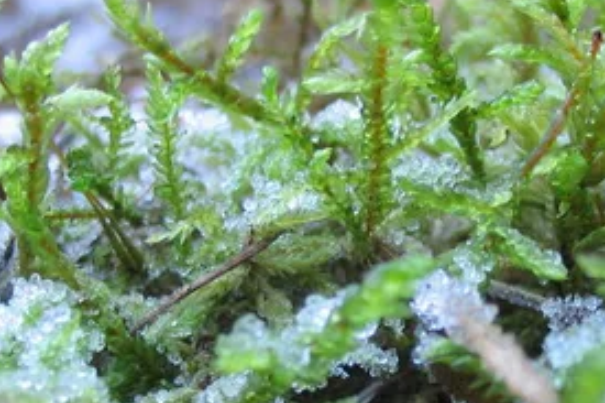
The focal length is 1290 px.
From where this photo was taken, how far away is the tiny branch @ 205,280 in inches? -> The estimated depth of the tiny branch @ 205,280 from the camera is 4.2 inches.
